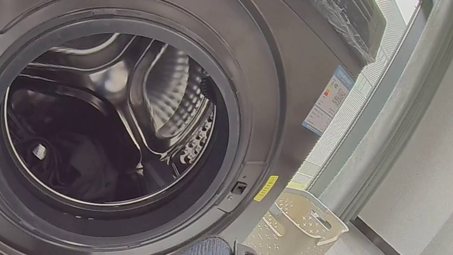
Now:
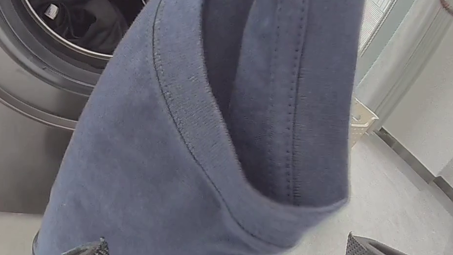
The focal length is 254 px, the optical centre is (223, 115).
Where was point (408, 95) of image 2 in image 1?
[382, 185]
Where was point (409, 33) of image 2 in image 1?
[382, 129]
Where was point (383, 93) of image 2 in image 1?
[357, 188]
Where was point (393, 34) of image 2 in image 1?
[367, 130]
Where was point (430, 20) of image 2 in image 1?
[403, 115]
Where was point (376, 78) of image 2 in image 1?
[351, 173]
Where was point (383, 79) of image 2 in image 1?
[358, 174]
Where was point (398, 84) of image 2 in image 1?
[372, 177]
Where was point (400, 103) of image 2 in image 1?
[375, 192]
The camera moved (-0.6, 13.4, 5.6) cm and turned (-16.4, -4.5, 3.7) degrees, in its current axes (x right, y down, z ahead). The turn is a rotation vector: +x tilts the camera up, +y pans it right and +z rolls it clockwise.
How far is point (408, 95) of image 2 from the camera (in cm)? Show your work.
Same point in image 1: (382, 185)
Lens distortion: too large to triangulate
Depth ≈ 194.8 cm
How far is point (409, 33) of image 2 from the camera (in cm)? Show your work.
Same point in image 1: (382, 129)
Lens distortion: too large to triangulate
Depth ≈ 145.5 cm
